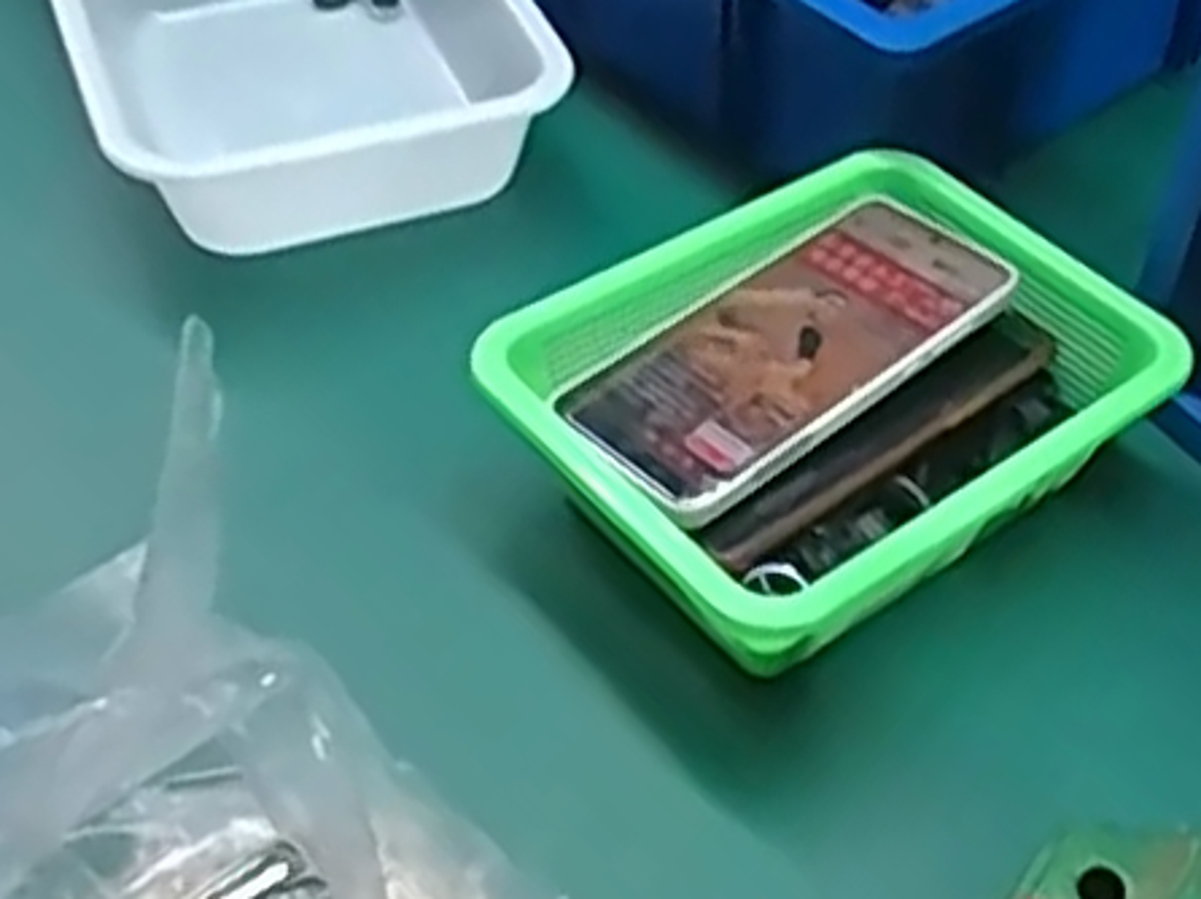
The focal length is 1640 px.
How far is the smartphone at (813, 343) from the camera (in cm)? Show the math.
Opposite edges: (620, 468), (951, 233)
Actual size parallel to the image plane ≈ 14.2 cm
Apparent size = √((951 − 620)² + (468 − 233)²) = 406 px
Distance = focal length × actual size / apparent size = 1640 × 14.2 / 406 = 57.4 cm
